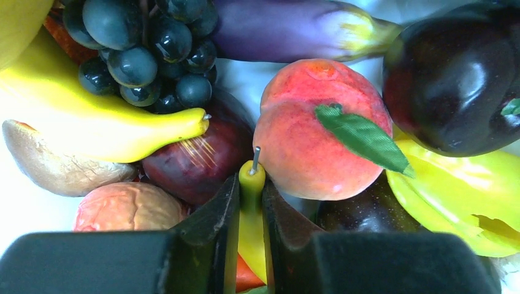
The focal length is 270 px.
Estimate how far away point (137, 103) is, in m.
0.121
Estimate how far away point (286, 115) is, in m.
0.117
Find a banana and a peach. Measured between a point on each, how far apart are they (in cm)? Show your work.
Banana: at (103, 122), depth: about 12.2 cm
Peach: at (322, 128), depth: about 11.1 cm
Offset in the image plane: about 9.8 cm
Depth offset = 12.2 - 11.1 = 1.1 cm
Total distance = sqrt(offset in the image plane^2 + depth offset^2) = sqrt(9.8^2 + 1.1^2) = 9.9 cm
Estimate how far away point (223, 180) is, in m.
0.148
